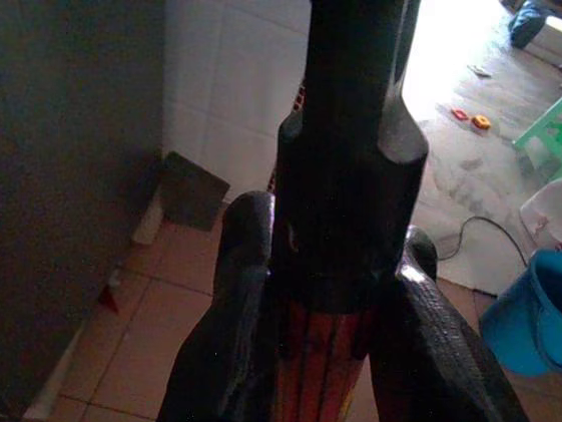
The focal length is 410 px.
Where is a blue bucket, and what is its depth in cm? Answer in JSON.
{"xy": [551, 321], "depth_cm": 83.8}
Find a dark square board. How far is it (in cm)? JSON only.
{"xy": [192, 189], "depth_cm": 92.0}
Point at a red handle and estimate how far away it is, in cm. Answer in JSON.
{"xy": [316, 392], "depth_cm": 9.0}
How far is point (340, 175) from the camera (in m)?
0.062
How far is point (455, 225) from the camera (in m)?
1.277
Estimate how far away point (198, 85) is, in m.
0.811
